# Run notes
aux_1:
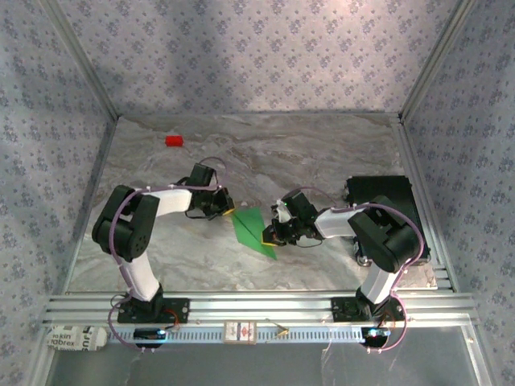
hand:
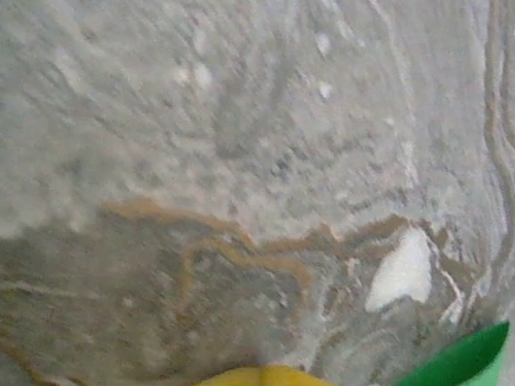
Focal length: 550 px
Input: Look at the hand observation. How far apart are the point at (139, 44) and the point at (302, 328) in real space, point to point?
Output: My estimate is 5.8 cm.
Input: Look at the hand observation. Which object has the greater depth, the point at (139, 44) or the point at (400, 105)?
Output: The point at (400, 105) is further away.
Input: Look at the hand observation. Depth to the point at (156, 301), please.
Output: 7.5 cm or so.
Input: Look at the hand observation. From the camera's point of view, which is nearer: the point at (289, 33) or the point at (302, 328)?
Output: The point at (289, 33) is in front.
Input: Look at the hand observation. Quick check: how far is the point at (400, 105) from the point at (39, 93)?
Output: Looks like 6.1 cm.
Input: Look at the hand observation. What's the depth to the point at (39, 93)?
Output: I'd estimate 5.7 cm.
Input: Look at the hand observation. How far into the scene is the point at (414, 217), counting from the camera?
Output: About 10.8 cm from the camera.
